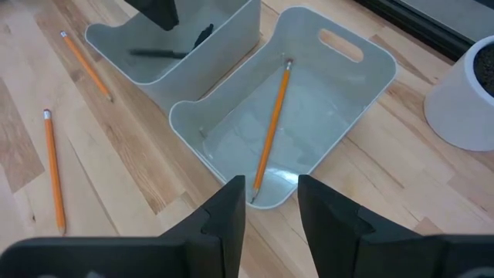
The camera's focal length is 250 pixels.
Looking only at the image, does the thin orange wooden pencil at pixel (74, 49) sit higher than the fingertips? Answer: Yes.
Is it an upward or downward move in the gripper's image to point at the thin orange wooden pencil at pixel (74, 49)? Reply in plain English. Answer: Move the hand up.
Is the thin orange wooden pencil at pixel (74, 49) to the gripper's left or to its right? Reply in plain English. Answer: Left, as far as I can tell.
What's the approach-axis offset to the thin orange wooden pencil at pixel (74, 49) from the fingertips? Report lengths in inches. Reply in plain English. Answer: It's 13.0 inches.
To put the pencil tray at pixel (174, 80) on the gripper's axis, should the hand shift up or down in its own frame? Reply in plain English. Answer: You'd move up.
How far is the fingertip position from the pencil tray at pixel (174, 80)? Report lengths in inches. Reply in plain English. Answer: That's about 8.0 inches.
